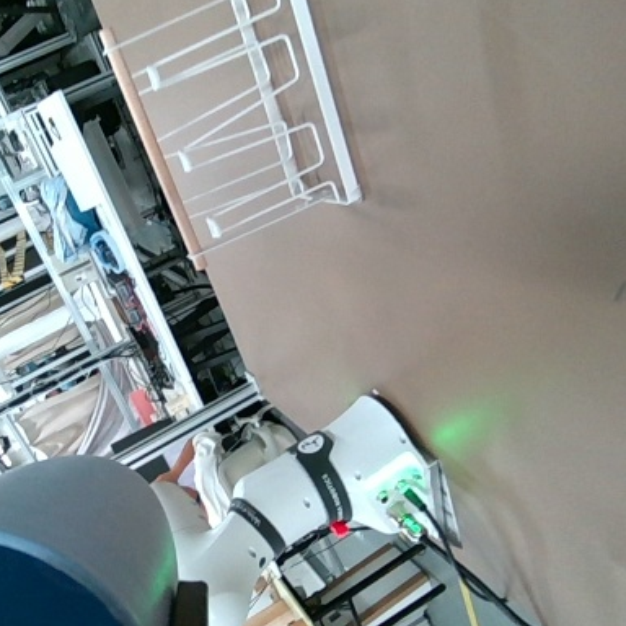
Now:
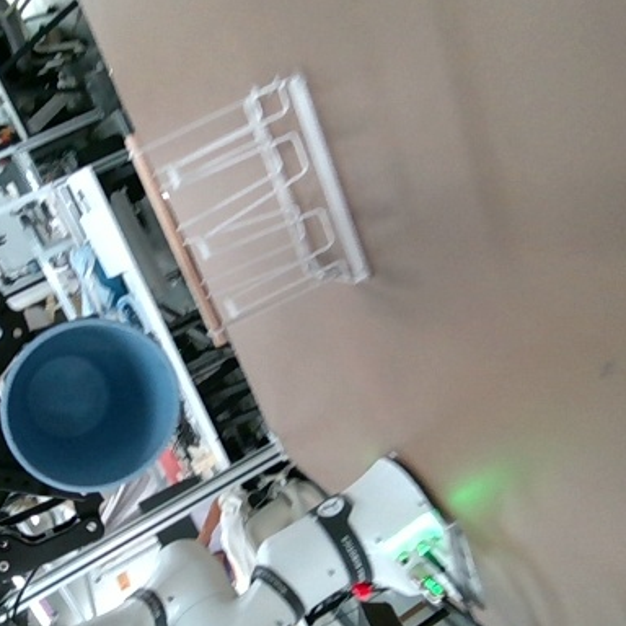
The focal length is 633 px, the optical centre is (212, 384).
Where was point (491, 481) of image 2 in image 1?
[479, 417]
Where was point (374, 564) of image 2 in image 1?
[353, 502]
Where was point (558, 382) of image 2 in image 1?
[563, 308]
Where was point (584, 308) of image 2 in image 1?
[602, 224]
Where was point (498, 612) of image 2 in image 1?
[474, 551]
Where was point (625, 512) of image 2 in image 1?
[623, 447]
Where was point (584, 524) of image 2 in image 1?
[577, 460]
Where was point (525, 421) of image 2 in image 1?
[523, 352]
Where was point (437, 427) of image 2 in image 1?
[425, 362]
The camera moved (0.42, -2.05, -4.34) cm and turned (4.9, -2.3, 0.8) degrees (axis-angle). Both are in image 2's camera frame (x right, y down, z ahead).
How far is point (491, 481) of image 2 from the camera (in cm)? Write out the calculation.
In image 1: (479, 417)
Lens distortion: small
Corrected for the turn = (479, 417) rotated by (-4.9, 2.3, -0.8) degrees = (513, 469)
Parallax in x = 513 - 491 = 22 px
Pixels from centre = 513 - 212 = 301 px
Depth = (focal length × move right - pixels from centre × move ahead) / parallax = (633 × 0.42 - 301 × (-4.34)) / 22 = (265.86 - (-1306.34)) / 22 = 1572.2 / 22 = 71.5 cm
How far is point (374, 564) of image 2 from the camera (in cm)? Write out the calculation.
In image 1: (353, 502)
Lens distortion: small
Corrected for the turn = (353, 502) rotated by (-4.9, 2.3, -0.8) degrees = (385, 558)
Parallax in x = 385 - 374 = 11 px
Pixels from centre = 385 - 212 = 173 px
Depth = (focal length × move right - pixels from centre × move ahead) / parallax = (633 × 0.42 - 173 × (-4.34)) / 11 = (265.86 - (-750.82)) / 11 = 1016.68 / 11 = 92.4 cm
